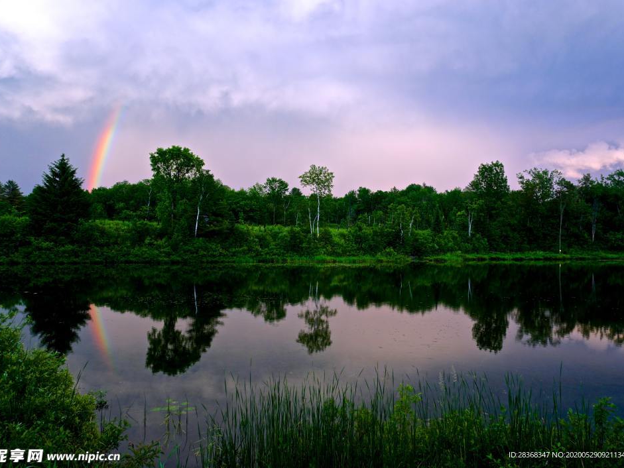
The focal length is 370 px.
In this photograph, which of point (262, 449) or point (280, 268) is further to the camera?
point (280, 268)

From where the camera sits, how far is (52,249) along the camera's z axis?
36111 millimetres

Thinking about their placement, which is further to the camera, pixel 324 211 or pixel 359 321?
pixel 324 211

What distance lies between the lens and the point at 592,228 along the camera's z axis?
59.9m

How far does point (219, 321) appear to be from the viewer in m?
15.6

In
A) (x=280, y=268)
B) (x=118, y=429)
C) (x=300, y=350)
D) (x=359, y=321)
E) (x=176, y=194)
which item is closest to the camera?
(x=118, y=429)

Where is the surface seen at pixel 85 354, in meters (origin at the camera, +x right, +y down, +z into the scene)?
(-6.78, 3.61, 11.34)

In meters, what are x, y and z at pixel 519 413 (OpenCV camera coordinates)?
(3.07, 2.67, 5.46)

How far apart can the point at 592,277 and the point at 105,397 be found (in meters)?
36.2

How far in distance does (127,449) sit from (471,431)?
5.35 metres

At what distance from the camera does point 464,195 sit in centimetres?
7346

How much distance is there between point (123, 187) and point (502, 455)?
81913 mm

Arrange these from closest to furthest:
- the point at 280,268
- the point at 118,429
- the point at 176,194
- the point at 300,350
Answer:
the point at 118,429 < the point at 300,350 < the point at 280,268 < the point at 176,194

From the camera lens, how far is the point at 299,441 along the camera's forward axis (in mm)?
5238

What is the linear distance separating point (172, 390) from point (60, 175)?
126 feet

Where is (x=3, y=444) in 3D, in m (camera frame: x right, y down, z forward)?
(-3.75, 2.56, 4.62)

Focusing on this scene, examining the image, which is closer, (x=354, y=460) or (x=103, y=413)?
(x=354, y=460)

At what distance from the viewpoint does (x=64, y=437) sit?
4862 mm

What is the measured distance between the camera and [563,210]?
58.7 meters

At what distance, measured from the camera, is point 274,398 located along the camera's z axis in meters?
5.90

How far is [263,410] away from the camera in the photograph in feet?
19.6

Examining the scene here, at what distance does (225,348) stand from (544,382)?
8894 mm

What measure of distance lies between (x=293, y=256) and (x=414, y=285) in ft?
61.7
